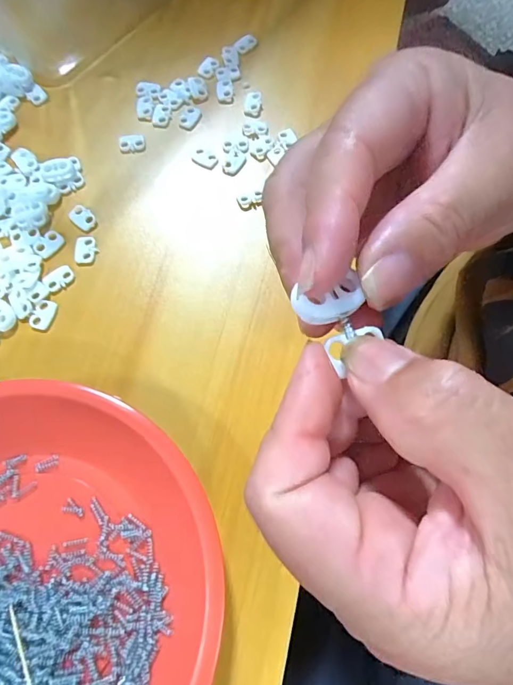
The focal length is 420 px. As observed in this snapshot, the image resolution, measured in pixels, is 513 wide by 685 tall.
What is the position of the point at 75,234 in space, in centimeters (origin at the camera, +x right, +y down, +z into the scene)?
(-11.8, -7.0, 27.5)

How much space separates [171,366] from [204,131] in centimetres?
17.3

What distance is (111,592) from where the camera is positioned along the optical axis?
0.204 m

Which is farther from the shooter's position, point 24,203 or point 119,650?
point 24,203

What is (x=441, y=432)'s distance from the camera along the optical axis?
8.7cm

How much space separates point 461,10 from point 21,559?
1491mm

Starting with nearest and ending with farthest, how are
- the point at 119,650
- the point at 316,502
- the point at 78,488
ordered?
1. the point at 316,502
2. the point at 119,650
3. the point at 78,488

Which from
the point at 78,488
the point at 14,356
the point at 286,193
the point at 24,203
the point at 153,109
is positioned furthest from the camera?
the point at 153,109

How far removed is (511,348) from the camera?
185 mm

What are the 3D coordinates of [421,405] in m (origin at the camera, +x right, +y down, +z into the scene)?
(0.035, 0.013, 0.090)

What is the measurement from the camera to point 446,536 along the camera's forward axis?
0.296 ft

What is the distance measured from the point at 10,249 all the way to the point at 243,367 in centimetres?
16.8

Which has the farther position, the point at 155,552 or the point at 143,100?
the point at 143,100

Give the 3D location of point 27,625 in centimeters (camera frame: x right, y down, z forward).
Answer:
(-10.6, 13.2, 19.7)

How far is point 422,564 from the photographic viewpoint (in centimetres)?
8.8

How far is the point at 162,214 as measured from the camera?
0.281 m

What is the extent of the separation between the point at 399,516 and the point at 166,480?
0.137m

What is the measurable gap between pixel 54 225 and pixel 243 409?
17.5 cm

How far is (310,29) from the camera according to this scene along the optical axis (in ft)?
1.117

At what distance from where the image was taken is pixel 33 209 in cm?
27.4

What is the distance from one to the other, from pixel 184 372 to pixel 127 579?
0.109m

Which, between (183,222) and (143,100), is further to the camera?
(143,100)

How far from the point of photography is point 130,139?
30.0 cm
